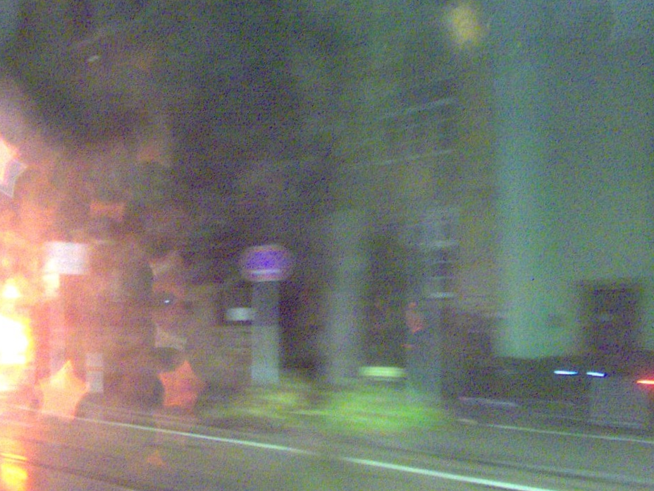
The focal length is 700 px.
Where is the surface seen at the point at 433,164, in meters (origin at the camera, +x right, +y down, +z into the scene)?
(2.92, -2.21, 21.25)

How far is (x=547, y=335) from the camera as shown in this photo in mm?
23528

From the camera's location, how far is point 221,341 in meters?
17.3

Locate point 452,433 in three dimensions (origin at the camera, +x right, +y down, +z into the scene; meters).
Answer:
(1.77, 2.64, 10.41)

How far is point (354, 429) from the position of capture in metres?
10.0

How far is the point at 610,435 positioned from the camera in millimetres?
10238

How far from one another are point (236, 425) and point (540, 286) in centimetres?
1424

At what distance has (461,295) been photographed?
67.1 feet

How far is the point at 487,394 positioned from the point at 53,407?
935 centimetres

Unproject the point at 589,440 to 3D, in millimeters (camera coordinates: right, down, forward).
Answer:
(3445, 2553, 9947)

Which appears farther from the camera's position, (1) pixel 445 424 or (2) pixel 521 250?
(2) pixel 521 250

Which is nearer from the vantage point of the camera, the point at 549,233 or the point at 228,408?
the point at 228,408

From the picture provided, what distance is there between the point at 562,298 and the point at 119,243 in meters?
16.8

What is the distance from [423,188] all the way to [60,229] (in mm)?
15017

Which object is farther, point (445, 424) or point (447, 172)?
point (447, 172)

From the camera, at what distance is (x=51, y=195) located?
3160 centimetres

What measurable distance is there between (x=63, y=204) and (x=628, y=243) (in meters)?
22.3

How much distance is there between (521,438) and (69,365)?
12837 mm

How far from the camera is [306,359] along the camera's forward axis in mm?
20515

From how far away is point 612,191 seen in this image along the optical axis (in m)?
24.5

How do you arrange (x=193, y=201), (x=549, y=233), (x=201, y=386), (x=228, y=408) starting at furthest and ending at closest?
(x=549, y=233) → (x=201, y=386) → (x=193, y=201) → (x=228, y=408)

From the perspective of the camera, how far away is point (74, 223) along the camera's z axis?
30.2 meters

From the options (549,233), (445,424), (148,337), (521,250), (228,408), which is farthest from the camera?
(549,233)
